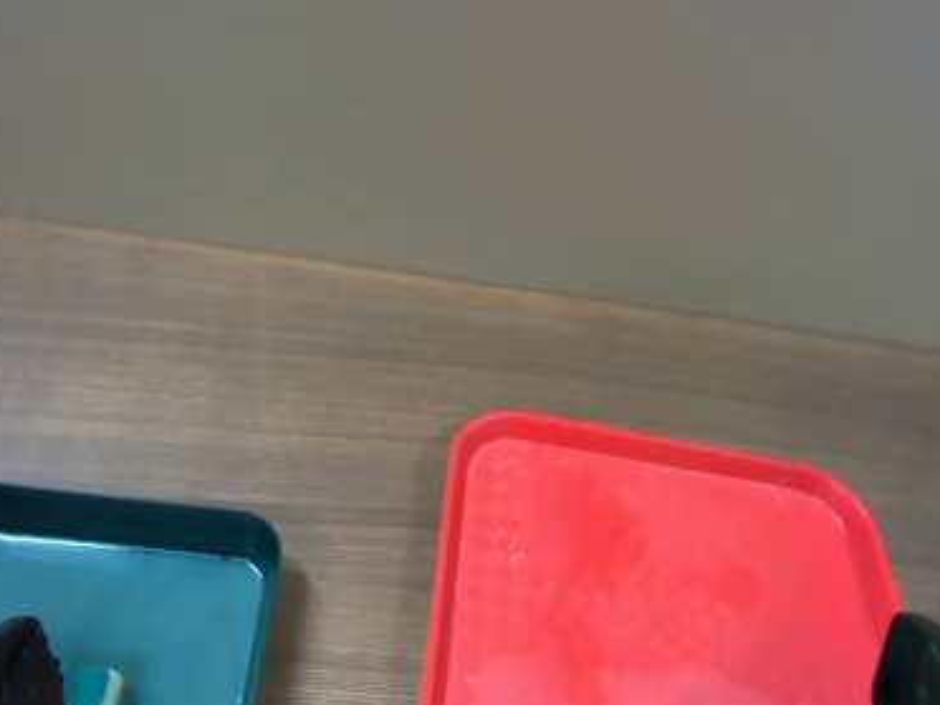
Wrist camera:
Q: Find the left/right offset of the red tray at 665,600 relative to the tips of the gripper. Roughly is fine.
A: Just about 12cm to the right.
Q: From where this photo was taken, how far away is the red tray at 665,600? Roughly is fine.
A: The camera is 50cm from the red tray at 665,600.
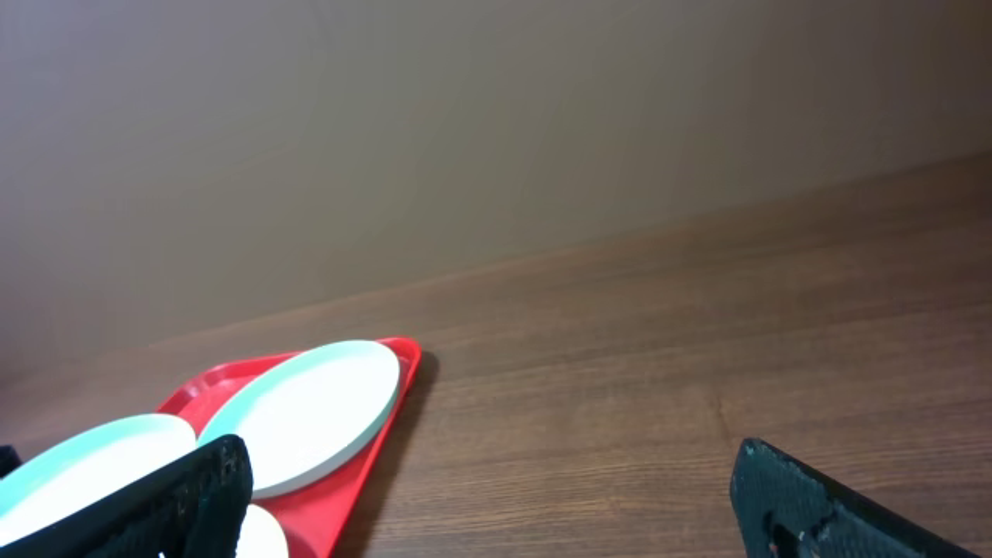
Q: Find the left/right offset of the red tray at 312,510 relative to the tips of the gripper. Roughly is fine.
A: Just about 13cm to the left.
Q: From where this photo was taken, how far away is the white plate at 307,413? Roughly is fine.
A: The camera is 45cm from the white plate at 307,413.
